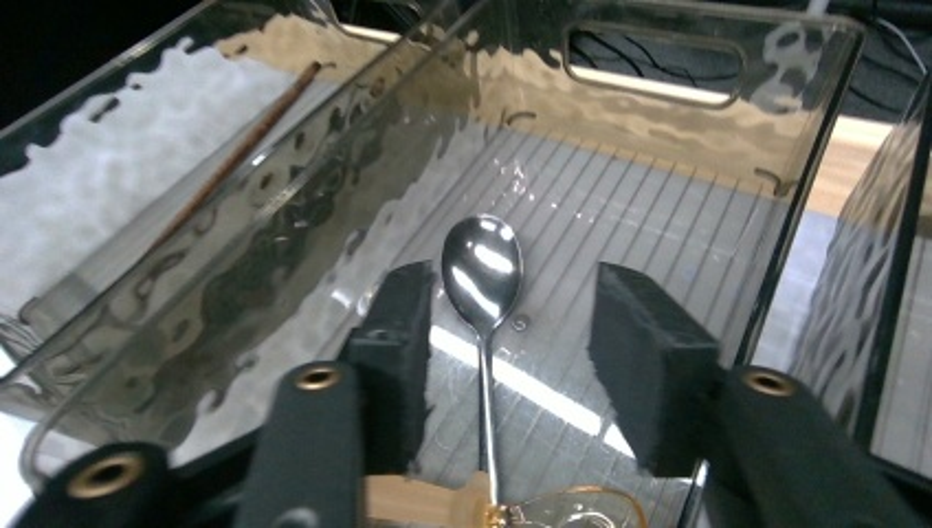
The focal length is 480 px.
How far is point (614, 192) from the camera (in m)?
0.240
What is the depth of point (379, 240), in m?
0.234
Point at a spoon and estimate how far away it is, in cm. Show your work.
Position in the image: (480, 267)
Edges: (482, 216), (482, 467)
Size in pixels = 467 − 216 = 251 px
True size ≈ 10.1 cm
Distance from the camera = focal length × true size ÷ size in pixels = 480 × 10.1 ÷ 251 = 19.3 cm
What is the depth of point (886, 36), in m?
1.245
